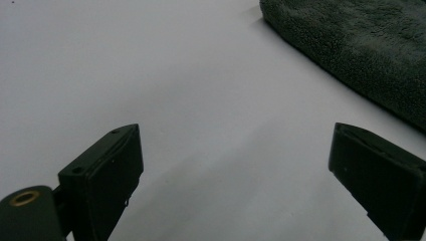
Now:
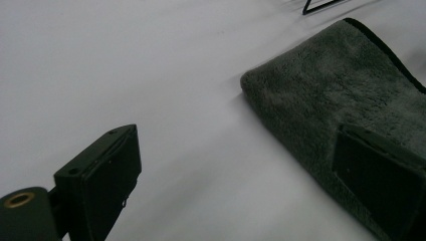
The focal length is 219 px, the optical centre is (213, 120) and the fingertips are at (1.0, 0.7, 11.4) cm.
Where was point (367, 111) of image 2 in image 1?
[378, 20]
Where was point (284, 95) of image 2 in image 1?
[301, 10]
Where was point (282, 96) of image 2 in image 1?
[299, 11]
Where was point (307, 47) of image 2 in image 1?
out of view
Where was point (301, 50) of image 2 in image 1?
out of view
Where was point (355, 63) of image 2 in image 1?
out of view
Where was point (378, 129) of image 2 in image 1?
[390, 32]
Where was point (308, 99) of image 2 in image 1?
[324, 11]
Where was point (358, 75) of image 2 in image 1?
out of view
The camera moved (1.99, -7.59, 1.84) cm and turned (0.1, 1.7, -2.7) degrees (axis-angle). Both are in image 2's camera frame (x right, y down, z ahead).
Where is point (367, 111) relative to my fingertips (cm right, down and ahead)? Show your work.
In image 1: (378, 20)
Lens distortion: small
Corrected for the turn = (378, 20) rotated by (-0.1, -1.7, 2.7) degrees = (372, 30)
Shift in y = 30 − 111 = -81 px
Pixels from centre = 30 − 120 = -90 px
Depth = (focal length × move down − pixels from centre × move ahead) ÷ shift = (219 × (-7.59) − (-90) × 1.84) ÷ (-81) = (-1662.21 − (-165.6)) ÷ (-81) = -1496.61 ÷ (-81) = 18.5 cm
Right of the camera ≈ 13.2 cm
Down from the camera ≈ -0.7 cm
From the fingertips = (right, down, depth) − fingertips = (13.2, -0.7, 18.5) − (1.0, 0.7, 11.4) = (12.2, -1.4, 7.1) cm
Between the fingers? no
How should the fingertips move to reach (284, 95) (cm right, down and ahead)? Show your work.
In image 1: (301, 10)
Lens distortion: small
Corrected for the turn = (301, 10) rotated by (-0.1, -1.7, 2.7) degrees = (298, 16)
Shift in y = 16 − 95 = -79 px
Pixels from centre = 16 − 120 = -104 px
Depth = (focal length × move down − pixels from centre × move ahead) ÷ shift = (219 × (-7.59) − (-104) × 1.84) ÷ (-79) = (-1662.21 − (-191.36)) ÷ (-79) = -1470.85 ÷ (-79) = 18.6 cm
Right of the camera = (x − centre x) × depth ÷ focal length = (284 − 213) × 18.6 ÷ 219 = 6.0 cm
Down from the camera = (y − centre y) × depth ÷ focal length = (95 − 120) × 18.6 ÷ 219 = -2.1 cm
From the fingertips = (right, down, depth) − fingertips = (6.0, -2.1, 18.6) − (1.0, 0.7, 11.4) = (5.0, -2.8, 7.2) cm
Between the fingers? no
